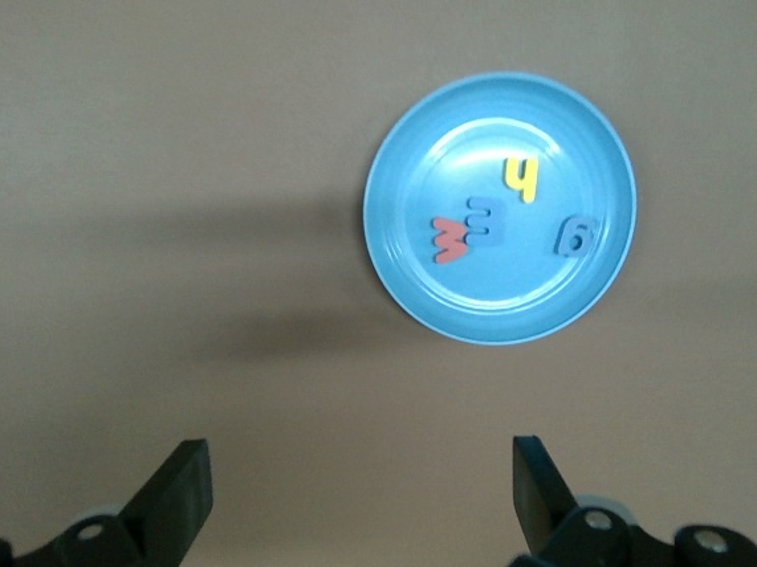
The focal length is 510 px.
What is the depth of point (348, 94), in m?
0.381
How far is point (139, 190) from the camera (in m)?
0.393
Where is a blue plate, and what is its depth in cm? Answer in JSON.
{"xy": [501, 203], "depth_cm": 39.4}
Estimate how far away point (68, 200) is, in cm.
39.4
